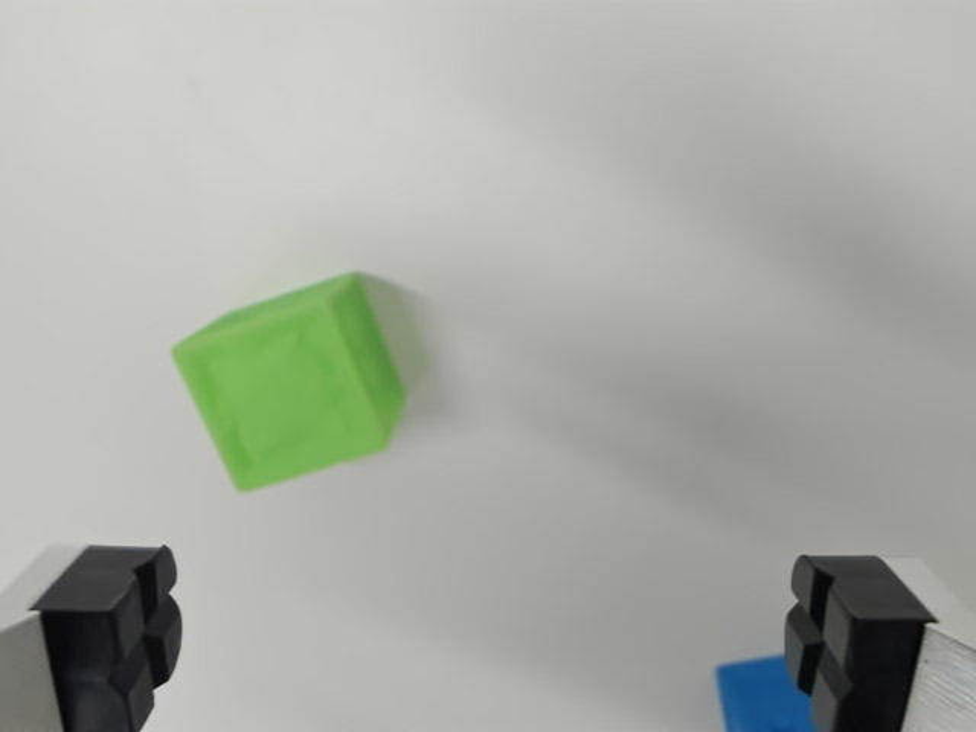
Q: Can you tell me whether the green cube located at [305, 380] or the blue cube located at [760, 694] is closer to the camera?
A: green cube
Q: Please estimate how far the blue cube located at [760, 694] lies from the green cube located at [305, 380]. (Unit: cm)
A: 22
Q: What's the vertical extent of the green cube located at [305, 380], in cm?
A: 5
